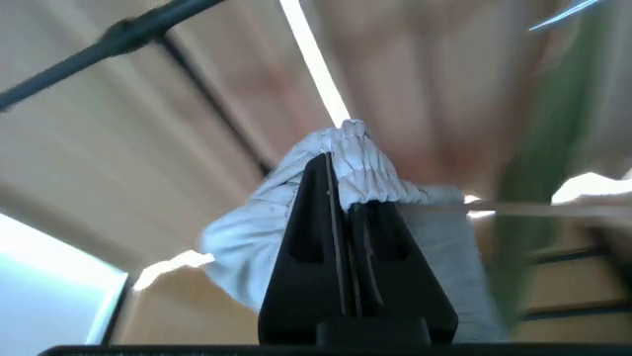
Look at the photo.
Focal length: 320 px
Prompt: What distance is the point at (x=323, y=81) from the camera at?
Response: About 68.4 centimeters.

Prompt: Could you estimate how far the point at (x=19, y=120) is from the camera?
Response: About 81.2 centimeters.

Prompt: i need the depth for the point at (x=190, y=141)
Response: About 84.3 centimeters.

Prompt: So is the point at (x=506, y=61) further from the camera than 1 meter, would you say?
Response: No.

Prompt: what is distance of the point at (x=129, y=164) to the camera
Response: About 92.4 centimeters.

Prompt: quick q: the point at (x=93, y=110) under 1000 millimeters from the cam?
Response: Yes.

